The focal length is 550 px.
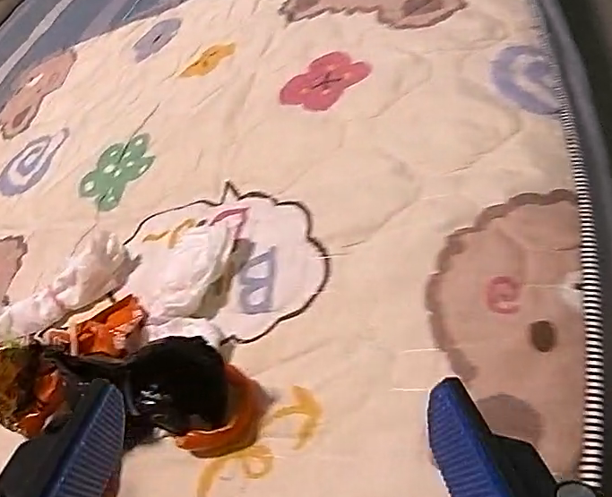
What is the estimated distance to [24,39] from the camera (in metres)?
1.325

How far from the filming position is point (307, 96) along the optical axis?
476 mm

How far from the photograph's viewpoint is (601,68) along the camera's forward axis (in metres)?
1.122

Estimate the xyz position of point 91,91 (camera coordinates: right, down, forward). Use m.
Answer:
(-0.289, -0.214, 0.688)

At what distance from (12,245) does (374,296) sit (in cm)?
42.4

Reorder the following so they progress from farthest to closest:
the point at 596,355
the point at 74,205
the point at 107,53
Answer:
the point at 107,53 → the point at 74,205 → the point at 596,355

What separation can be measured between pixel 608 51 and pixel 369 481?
1.292 meters

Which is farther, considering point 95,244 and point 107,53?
point 107,53

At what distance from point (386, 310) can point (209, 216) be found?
18.4 centimetres

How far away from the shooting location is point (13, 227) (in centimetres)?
56.7

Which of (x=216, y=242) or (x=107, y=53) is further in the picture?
(x=107, y=53)

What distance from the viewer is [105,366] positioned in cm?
29.4

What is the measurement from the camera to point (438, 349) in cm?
28.1

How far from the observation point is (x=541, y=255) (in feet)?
0.978

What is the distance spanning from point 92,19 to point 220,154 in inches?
35.58

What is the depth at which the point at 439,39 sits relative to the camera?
0.455 meters

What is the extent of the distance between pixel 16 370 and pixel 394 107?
13.56 inches

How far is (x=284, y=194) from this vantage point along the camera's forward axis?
41.0cm

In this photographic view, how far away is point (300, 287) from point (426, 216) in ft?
0.302

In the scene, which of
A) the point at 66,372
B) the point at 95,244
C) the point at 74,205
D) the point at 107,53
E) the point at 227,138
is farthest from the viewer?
the point at 107,53

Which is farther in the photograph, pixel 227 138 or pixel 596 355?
pixel 227 138

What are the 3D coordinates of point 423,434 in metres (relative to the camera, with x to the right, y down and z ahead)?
(0.058, 0.091, 0.254)

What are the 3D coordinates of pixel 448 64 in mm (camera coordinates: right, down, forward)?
(120, -153, 430)
